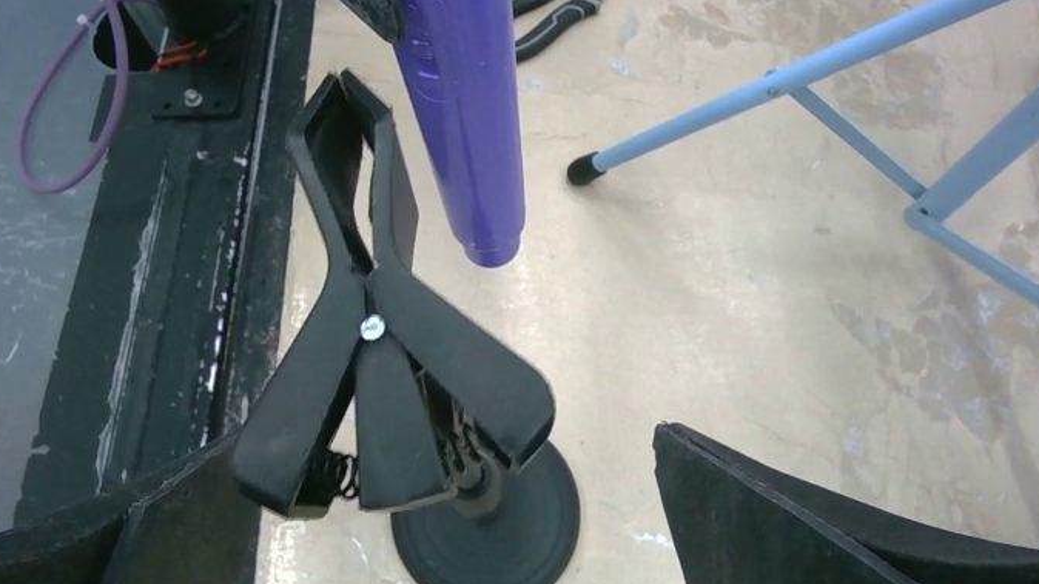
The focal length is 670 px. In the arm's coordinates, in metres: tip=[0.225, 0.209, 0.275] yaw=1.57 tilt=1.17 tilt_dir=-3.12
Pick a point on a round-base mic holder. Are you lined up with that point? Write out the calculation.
Round-base mic holder: pixel (487, 561)
Going straight down, the gripper lands at: (459, 442)
Error right in the picture: about -0.001 m
Error up in the picture: about -0.015 m
Picture right, in the arm's axes = (cos(yaw), sin(yaw)) = (cos(1.57), sin(1.57)) = (0.001, 1.000)
Picture up, in the arm's axes = (-sin(yaw), cos(yaw)) = (-1.000, 0.001)
Move = error right * picture right + error up * picture up = -0.001 * (0.001, 1.000) + (-0.015) * (-1.000, 0.001) = (0.015, -0.001) m
New position = tip + move = (0.225, 0.209) + (0.015, -0.001) = (0.240, 0.208) m
Distance to move = sqrt(0.015^2 + (-0.001)^2) = 0.015 m
Lined up (within 0.02 m)? 0.015 < 0.02, so yes
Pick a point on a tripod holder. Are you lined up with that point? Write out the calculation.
Tripod holder: pixel (392, 353)
Going straight down, the gripper lands at: (459, 442)
Error right in the picture: about -0.008 m
Error up in the picture: about 0.006 m
Picture right, in the arm's axes = (cos(yaw), sin(yaw)) = (cos(1.57), sin(1.57)) = (0.001, 1.000)
Picture up, in the arm's axes = (-sin(yaw), cos(yaw)) = (-1.000, 0.001)
Move = error right * picture right + error up * picture up = -0.008 * (0.001, 1.000) + 0.006 * (-1.000, 0.001) = (-0.006, -0.008) m
New position = tip + move = (0.225, 0.209) + (-0.006, -0.008) = (0.219, 0.201) m
Distance to move = sqrt((-0.006)^2 + (-0.008)^2) = 0.010 m
Lined up (within 0.02 m)? 0.010 < 0.02, so yes
